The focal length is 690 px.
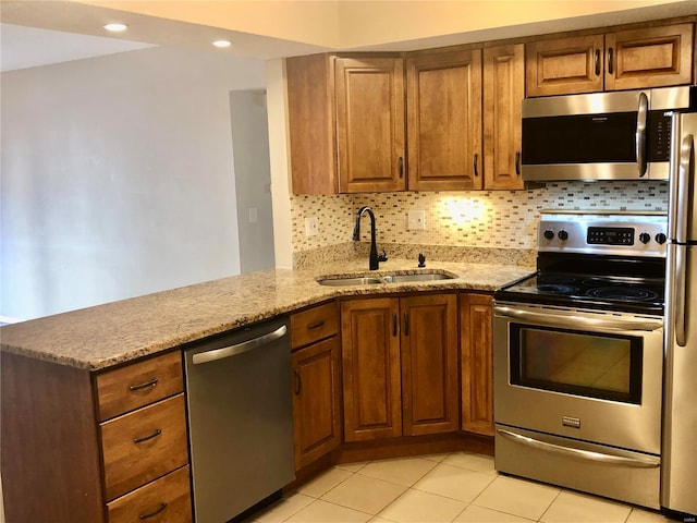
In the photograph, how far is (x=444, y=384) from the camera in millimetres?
3375

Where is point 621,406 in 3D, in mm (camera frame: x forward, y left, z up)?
(2826, -1124, -599)

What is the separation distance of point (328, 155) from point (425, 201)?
27.3 inches

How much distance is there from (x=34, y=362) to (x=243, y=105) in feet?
9.30

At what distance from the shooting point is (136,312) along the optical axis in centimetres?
282

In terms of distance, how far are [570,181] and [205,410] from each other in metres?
2.03

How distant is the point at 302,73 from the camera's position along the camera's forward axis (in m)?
3.66

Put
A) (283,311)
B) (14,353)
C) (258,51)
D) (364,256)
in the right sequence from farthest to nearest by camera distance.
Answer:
(364,256) > (258,51) > (283,311) > (14,353)

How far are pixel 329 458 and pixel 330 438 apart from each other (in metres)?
0.17

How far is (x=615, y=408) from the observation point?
284 centimetres

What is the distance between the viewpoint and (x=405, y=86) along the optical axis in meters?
3.62

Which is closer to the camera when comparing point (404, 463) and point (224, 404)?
point (224, 404)

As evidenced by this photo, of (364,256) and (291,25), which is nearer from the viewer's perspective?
(291,25)

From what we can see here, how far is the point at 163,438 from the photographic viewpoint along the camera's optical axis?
2.40 m

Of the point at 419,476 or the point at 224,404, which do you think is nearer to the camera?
the point at 224,404

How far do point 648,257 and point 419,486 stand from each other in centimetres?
150

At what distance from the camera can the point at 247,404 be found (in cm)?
273

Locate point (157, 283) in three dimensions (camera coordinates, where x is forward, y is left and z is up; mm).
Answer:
(5324, 1483, -173)

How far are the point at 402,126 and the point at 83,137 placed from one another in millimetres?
3186

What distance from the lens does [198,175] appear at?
4.93 meters

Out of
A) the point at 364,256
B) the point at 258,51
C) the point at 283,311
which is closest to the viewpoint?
the point at 283,311

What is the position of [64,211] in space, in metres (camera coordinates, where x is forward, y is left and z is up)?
(5.94, 2.46, 0.43)

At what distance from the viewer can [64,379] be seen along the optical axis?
222 cm
